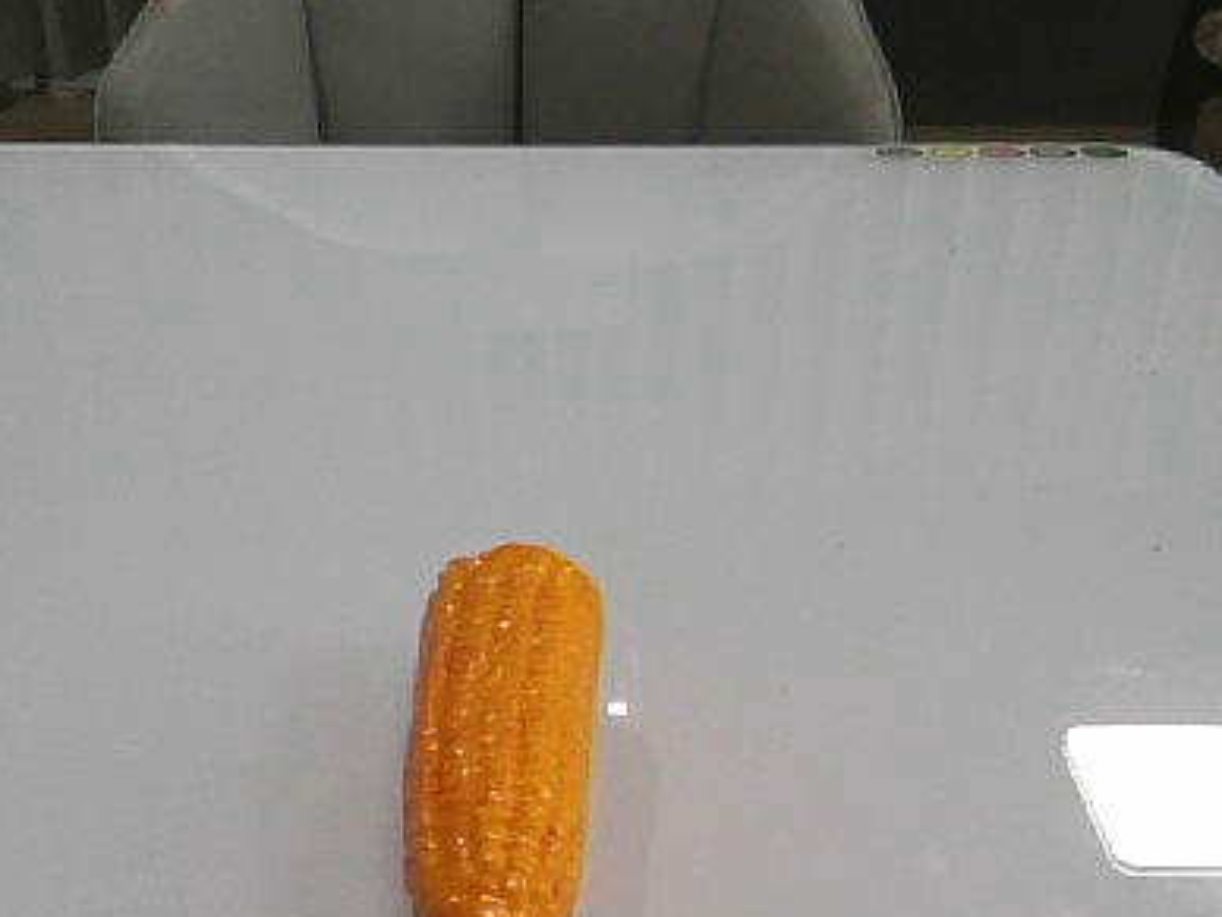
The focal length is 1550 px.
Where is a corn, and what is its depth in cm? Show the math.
Position in the image: (505, 754)
Endpoints: (412, 748), (594, 765)
Span in pixels = √((594 − 412)² + (765 − 748)²) = 183 px
Actual span ≈ 4.0 cm
Depth = focal length × actual span ÷ span in pixels = 1550 × 4.0 ÷ 183 = 33.9 cm
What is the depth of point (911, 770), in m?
0.393
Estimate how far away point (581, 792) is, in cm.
33.8
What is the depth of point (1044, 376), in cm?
60.2
